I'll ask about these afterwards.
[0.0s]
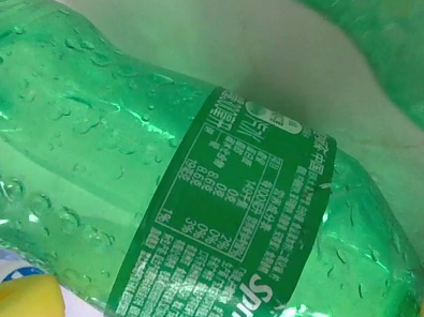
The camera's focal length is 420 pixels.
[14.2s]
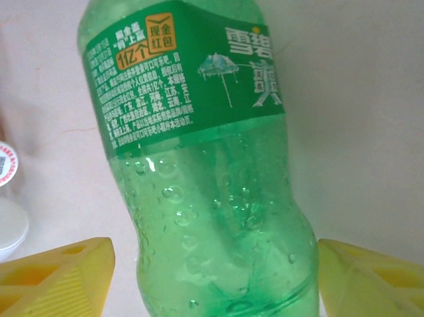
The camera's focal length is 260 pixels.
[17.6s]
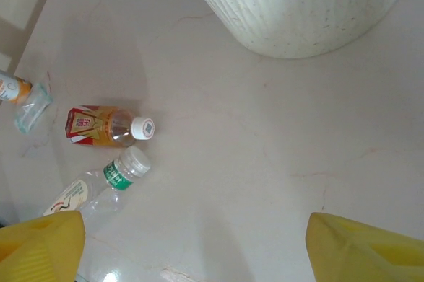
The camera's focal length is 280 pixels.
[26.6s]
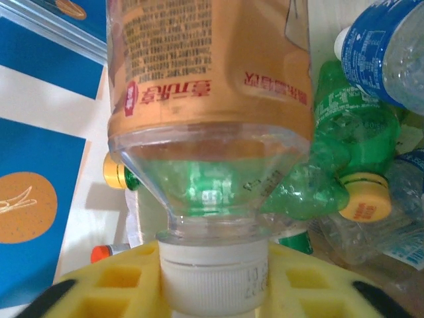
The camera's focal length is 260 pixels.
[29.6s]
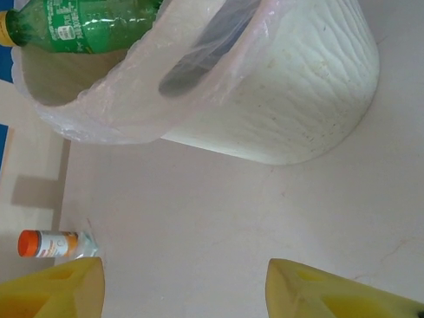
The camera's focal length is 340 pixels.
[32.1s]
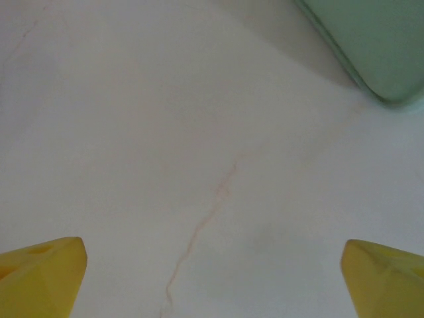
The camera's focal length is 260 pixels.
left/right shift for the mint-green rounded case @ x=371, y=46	Right: 98 mm.
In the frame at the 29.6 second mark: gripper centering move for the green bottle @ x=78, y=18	Left: 84 mm / up: 46 mm.
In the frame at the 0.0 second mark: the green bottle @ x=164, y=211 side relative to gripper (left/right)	Left.
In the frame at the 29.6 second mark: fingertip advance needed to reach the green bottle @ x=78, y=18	219 mm.
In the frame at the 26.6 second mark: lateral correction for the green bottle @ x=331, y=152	Right.
